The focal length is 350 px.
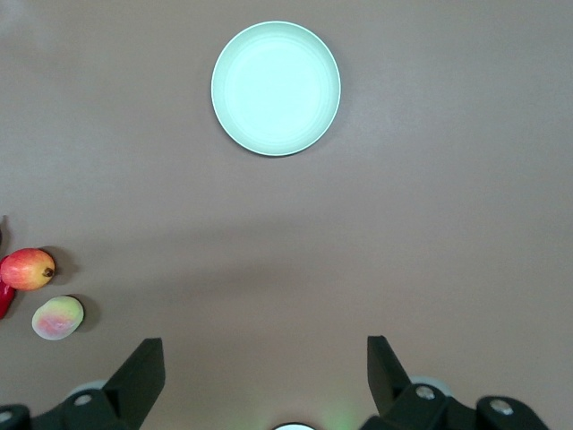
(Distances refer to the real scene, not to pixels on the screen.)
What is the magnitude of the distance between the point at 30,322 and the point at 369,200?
717 millimetres

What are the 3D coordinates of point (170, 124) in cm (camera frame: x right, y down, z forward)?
(-21.5, -16.8, 63.0)

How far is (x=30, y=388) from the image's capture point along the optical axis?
2.354 ft

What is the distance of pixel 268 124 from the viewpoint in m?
0.620

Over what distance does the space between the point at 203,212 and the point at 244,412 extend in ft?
1.384

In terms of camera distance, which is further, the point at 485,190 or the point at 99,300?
the point at 99,300

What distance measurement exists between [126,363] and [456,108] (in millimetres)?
651

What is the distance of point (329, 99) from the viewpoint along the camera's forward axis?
23.85 inches

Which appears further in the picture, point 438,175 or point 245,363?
point 245,363

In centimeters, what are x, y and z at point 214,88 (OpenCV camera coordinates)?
(-12.9, -22.3, 60.2)

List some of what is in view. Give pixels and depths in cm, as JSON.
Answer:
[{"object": "green plate", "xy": [276, 88], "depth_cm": 61.2}]

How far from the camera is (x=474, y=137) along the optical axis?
24.32 inches

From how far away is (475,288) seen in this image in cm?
66.0

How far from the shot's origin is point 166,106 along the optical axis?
62.5 cm

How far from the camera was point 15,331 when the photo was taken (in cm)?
70.0

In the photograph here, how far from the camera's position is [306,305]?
67.3 cm

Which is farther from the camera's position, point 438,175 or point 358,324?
point 358,324

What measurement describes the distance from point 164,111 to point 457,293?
0.646m
